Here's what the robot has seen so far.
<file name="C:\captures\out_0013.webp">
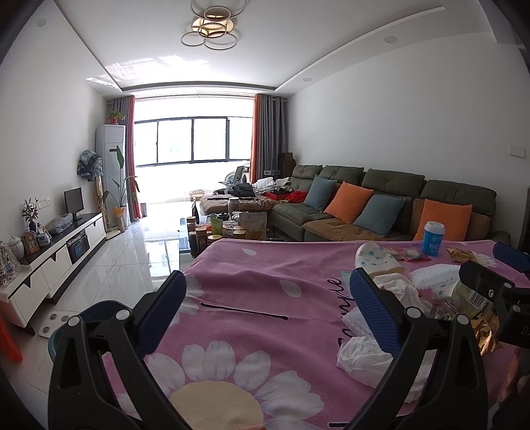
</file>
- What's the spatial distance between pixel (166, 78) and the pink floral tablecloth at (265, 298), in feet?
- roughly 11.8 feet
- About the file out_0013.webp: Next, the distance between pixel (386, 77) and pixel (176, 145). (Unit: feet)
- roughly 14.9 feet
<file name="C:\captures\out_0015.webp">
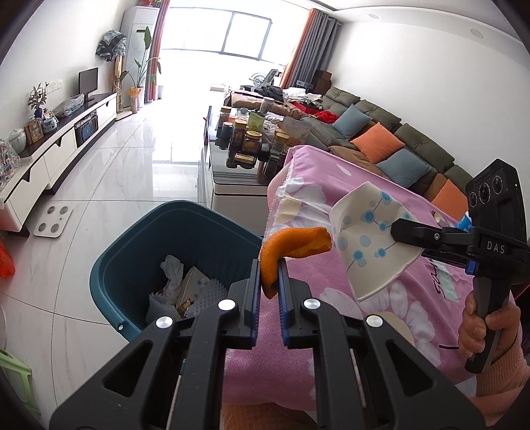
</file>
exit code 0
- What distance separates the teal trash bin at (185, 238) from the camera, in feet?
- roughly 1.0 feet
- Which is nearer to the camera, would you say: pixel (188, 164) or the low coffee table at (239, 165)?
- the low coffee table at (239, 165)
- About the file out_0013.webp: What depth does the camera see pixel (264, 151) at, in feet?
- roughly 12.4 feet
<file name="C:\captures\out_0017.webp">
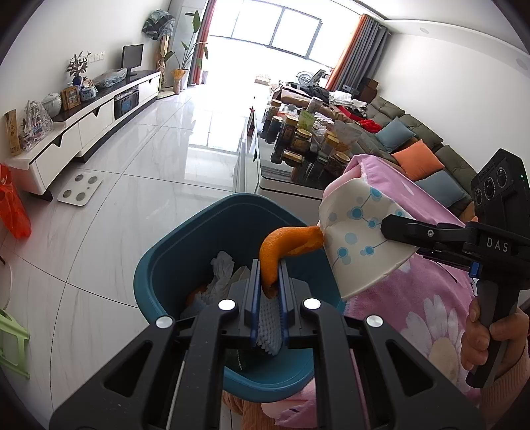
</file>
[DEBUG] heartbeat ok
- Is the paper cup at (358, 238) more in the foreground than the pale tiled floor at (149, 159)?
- yes
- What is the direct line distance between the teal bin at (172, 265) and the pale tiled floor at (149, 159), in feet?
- roughly 4.6 feet
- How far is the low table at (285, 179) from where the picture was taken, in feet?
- roughly 2.8 feet
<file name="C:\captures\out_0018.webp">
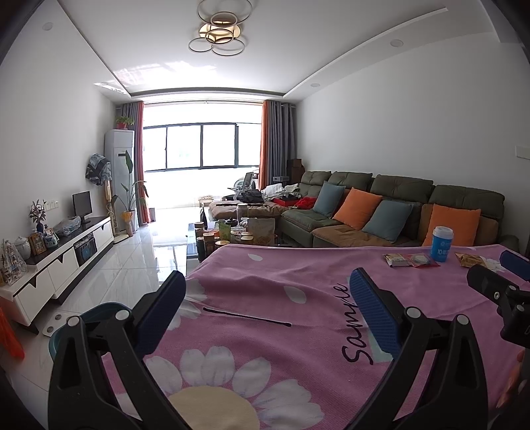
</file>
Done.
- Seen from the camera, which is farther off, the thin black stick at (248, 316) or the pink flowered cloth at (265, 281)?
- the pink flowered cloth
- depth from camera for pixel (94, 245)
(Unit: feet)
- roughly 5.4 feet
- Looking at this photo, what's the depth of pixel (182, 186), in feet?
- roughly 15.2 feet
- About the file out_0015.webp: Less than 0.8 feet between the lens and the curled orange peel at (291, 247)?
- yes
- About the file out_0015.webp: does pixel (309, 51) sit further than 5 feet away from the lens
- yes
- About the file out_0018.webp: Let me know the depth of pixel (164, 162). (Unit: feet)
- roughly 14.5 feet
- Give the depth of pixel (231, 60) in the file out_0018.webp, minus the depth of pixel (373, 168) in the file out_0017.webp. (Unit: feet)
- 5.9 feet
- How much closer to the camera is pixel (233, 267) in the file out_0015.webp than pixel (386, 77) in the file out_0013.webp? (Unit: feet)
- 4.3 feet
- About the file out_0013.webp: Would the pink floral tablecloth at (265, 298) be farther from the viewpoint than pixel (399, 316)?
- yes
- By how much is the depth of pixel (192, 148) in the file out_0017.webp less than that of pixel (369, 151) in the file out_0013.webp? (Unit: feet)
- 1.8 feet
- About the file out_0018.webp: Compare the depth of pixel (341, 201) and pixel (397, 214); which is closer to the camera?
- pixel (397, 214)
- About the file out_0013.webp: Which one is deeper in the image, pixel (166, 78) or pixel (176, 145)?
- pixel (176, 145)
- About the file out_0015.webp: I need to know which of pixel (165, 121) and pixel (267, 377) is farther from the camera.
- pixel (165, 121)
